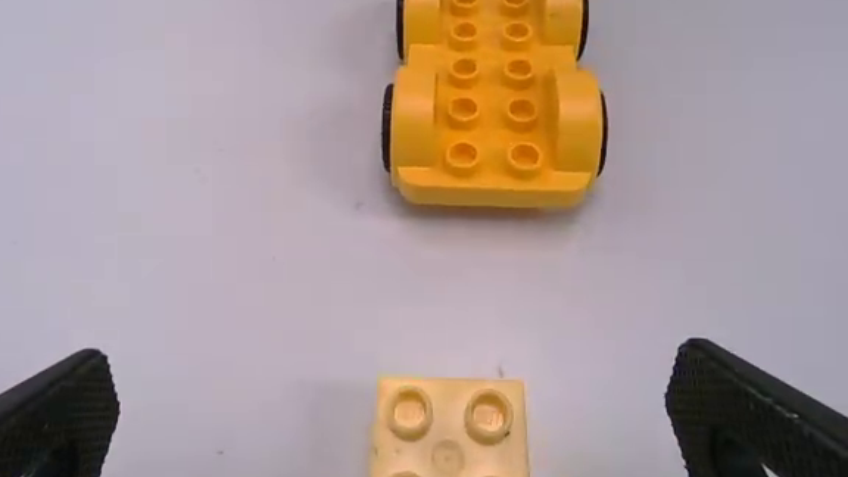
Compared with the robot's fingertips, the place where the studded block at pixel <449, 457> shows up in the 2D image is lower.
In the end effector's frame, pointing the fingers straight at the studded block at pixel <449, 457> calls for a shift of 0.011 m to the right and 0.027 m down.
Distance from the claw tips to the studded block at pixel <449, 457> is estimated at 0.030 m.
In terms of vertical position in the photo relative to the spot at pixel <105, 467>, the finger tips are further up.
